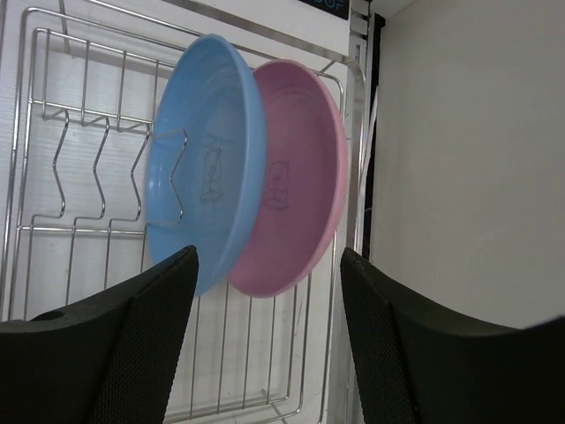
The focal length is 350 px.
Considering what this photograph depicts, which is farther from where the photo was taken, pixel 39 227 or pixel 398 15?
pixel 398 15

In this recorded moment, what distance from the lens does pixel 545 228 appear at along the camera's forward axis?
34.5 centimetres

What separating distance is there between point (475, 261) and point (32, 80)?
496 mm

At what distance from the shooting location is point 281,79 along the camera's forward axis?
287 millimetres

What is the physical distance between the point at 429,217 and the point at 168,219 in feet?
1.12

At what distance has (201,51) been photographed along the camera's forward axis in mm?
258

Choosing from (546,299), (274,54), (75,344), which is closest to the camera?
(75,344)

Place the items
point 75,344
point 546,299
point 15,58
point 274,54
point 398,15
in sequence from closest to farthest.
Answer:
point 75,344
point 15,58
point 546,299
point 274,54
point 398,15

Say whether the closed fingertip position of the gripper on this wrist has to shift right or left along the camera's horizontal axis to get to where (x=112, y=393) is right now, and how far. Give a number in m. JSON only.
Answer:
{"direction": "left", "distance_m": 0.032}

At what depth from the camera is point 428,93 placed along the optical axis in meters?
0.48

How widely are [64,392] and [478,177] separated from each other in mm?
450

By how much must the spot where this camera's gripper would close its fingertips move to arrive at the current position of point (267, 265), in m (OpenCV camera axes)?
(-0.007, 0.024, 0.144)

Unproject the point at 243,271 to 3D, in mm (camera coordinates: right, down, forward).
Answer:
(-36, 49, 313)

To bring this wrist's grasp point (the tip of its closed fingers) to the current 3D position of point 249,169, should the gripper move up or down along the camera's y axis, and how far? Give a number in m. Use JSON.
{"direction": "up", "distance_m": 0.044}

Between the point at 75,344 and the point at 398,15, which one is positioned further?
the point at 398,15

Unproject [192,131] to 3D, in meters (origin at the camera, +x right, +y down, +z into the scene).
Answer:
(-0.078, -0.074, 0.297)

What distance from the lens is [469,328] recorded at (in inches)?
2.62

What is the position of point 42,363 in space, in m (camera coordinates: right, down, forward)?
(-0.038, 0.023, 0.054)

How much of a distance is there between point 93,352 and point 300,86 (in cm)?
24.2

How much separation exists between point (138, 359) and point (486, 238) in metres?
0.41

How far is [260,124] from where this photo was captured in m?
0.21

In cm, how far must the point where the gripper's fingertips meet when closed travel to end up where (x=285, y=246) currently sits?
13.4

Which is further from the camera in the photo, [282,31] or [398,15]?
[398,15]

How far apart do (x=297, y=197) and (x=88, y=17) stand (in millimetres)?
265

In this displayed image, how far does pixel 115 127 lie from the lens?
340 mm

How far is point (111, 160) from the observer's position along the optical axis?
33.9cm

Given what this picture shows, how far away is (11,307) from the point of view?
30.2 cm
